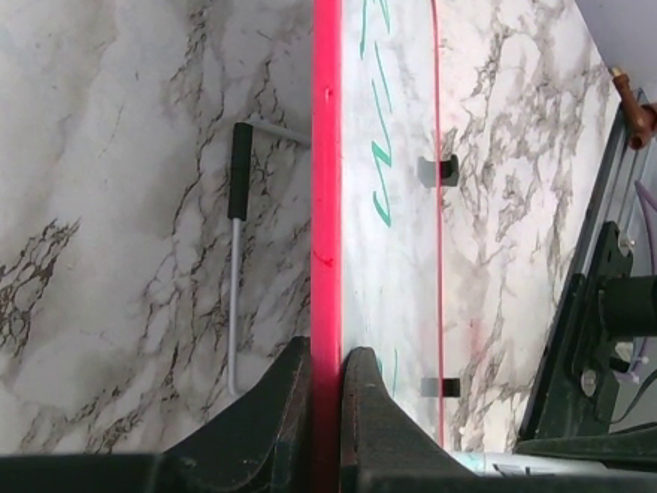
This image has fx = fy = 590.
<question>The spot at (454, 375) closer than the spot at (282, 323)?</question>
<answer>No</answer>
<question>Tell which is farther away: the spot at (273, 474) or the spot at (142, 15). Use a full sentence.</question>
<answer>Of the two, the spot at (273, 474) and the spot at (142, 15), the farther is the spot at (142, 15).</answer>
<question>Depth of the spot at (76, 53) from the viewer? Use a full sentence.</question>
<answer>Seen from the camera, the spot at (76, 53) lies at a depth of 27.5 cm.</answer>
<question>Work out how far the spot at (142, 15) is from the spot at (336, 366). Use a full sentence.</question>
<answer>A straight line from the spot at (142, 15) to the spot at (336, 366) would be 24.3 cm long.</answer>
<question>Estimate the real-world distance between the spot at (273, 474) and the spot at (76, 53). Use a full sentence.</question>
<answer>The distance from the spot at (273, 474) to the spot at (76, 53) is 25.6 cm.</answer>
